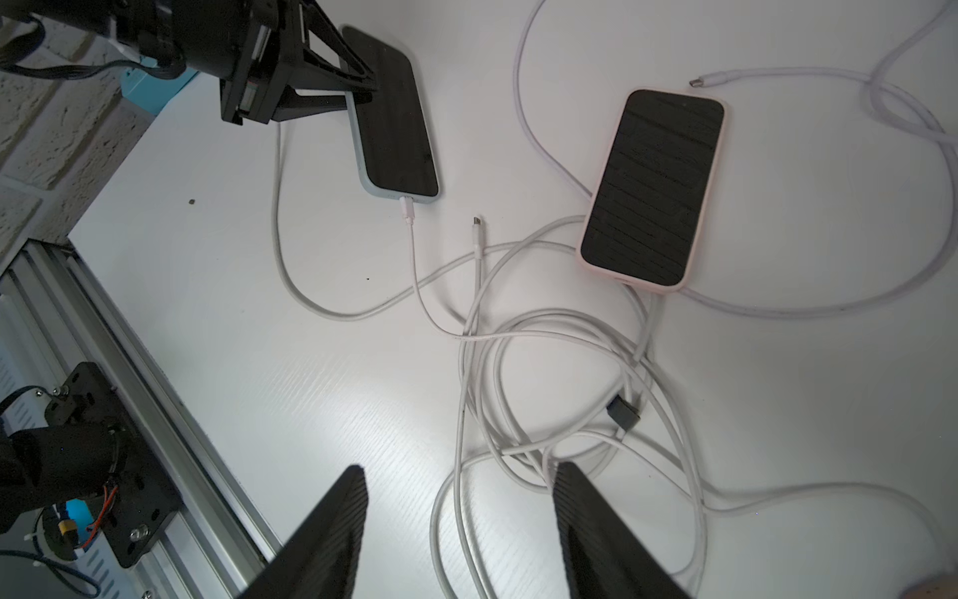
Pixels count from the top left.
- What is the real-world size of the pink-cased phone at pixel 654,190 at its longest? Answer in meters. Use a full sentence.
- Along its longest axis, the pink-cased phone at pixel 654,190 measures 0.154 m.
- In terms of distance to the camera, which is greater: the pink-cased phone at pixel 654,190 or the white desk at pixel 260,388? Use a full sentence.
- Of the pair the pink-cased phone at pixel 654,190 and the white desk at pixel 260,388, the one farther out is the white desk.
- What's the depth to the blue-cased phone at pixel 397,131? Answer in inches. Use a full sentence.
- The blue-cased phone at pixel 397,131 lies at roughly 12.0 in from the camera.
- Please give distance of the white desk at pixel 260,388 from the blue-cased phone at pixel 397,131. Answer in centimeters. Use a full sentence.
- The white desk at pixel 260,388 and the blue-cased phone at pixel 397,131 sit about 25.7 cm from each other.
